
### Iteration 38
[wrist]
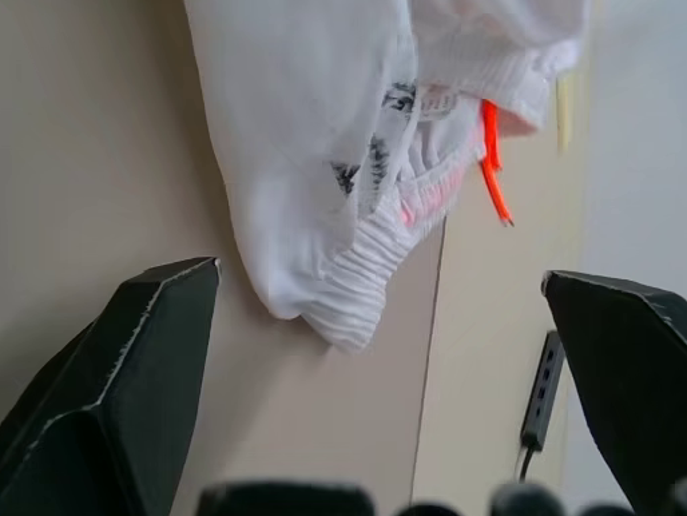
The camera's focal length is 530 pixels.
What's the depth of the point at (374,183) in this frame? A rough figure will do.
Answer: About 11 centimeters from the camera.
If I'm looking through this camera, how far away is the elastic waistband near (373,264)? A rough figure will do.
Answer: I'd say 14 centimeters.

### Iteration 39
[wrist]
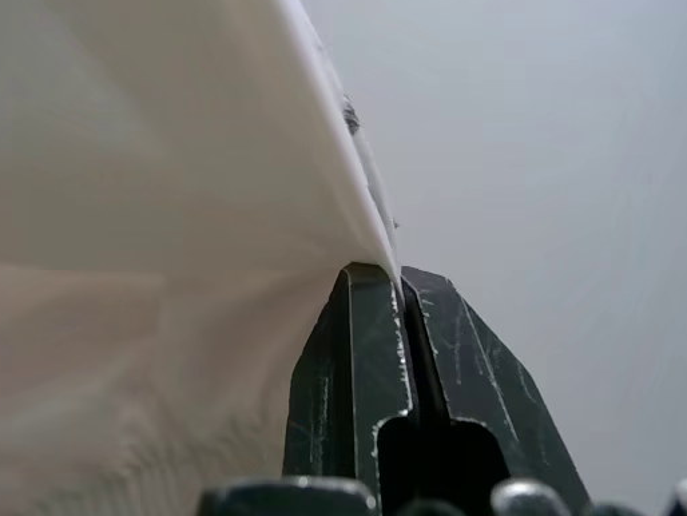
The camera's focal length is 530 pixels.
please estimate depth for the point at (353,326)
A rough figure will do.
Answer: Roughly 7 centimeters.

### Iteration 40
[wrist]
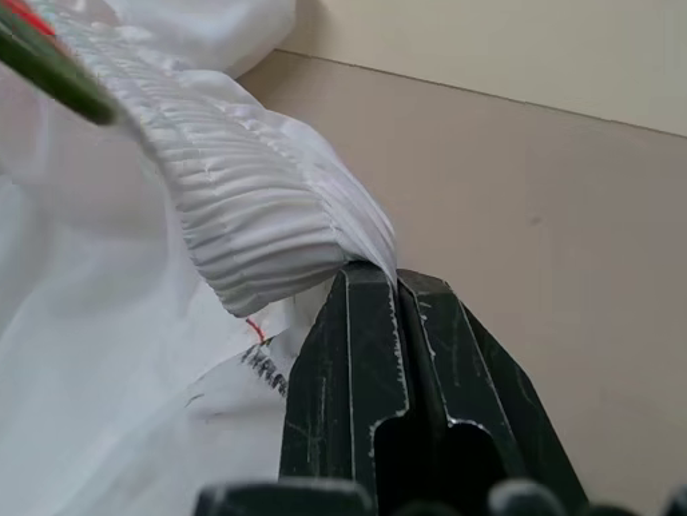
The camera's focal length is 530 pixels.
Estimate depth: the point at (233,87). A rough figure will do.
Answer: Roughly 15 centimeters from the viewpoint.
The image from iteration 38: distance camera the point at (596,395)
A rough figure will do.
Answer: Depth: 8 centimeters.
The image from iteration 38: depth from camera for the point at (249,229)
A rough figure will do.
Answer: Approximately 11 centimeters.

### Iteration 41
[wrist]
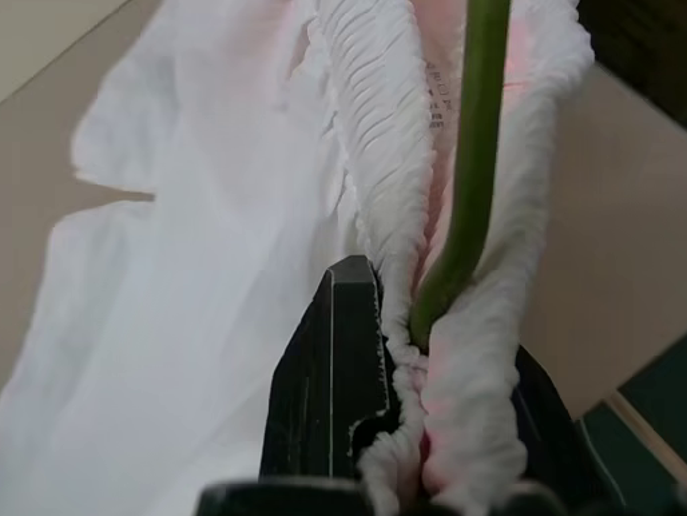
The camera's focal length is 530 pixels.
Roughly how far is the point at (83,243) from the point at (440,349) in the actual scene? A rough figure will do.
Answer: Estimated: 29 centimeters.
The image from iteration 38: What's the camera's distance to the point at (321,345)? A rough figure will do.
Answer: About 16 centimeters.
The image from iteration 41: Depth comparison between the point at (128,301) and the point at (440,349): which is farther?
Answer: The point at (128,301) sits farther back.
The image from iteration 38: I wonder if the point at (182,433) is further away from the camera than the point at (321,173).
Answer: no
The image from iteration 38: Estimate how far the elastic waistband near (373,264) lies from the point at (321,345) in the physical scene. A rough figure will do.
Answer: Roughly 4 centimeters in a straight line.
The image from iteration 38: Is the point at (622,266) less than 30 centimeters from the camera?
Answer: no
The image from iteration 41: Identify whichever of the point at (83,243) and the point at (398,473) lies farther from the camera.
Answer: The more distant is the point at (83,243).
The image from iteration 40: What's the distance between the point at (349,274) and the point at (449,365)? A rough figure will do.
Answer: Somewhere around 2 centimeters.
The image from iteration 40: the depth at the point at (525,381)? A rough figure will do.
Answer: Maybe 7 centimeters.
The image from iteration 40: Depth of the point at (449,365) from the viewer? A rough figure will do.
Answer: Close to 6 centimeters.
